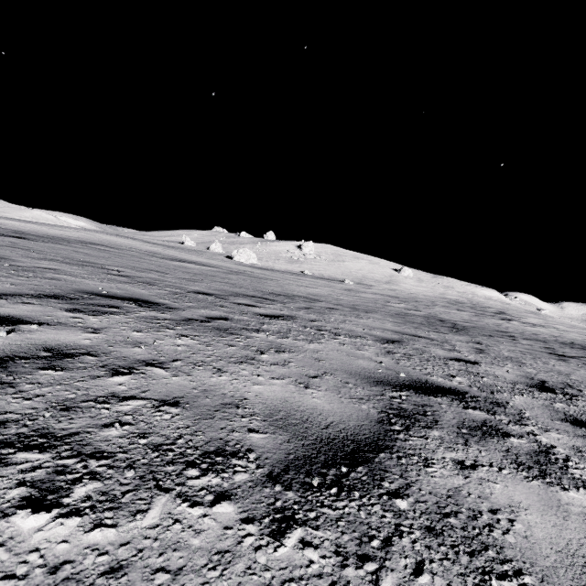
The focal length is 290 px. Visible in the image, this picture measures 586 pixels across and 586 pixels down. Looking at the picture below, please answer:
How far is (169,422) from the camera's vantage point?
1.47m

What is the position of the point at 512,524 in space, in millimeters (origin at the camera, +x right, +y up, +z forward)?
(915, -965, 1223)

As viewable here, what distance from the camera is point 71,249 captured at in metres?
11.6

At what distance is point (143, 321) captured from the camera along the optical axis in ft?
10.7

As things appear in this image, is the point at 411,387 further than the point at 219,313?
No

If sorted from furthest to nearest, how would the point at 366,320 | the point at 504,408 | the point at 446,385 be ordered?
1. the point at 366,320
2. the point at 446,385
3. the point at 504,408

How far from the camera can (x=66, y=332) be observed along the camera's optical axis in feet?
8.05

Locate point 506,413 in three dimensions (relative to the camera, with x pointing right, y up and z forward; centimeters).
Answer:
(190, -107, 260)

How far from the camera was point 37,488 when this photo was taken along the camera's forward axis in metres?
0.96

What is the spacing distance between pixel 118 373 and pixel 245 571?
150 cm

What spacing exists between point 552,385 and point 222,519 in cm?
520

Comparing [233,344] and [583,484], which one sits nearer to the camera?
[583,484]

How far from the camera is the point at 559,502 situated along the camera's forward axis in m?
1.44

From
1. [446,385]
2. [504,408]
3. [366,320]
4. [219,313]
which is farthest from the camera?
[366,320]

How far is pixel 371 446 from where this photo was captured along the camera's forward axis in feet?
5.30

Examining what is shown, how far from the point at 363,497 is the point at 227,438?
0.67 meters

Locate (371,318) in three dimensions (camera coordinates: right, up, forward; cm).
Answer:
(234, -75, 877)

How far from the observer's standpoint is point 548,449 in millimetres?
2020

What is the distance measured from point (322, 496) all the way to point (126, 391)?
123 cm

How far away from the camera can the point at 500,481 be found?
152 cm

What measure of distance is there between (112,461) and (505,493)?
179 cm

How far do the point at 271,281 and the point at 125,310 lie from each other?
47.8 feet

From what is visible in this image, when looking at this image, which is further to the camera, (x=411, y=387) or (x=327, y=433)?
(x=411, y=387)
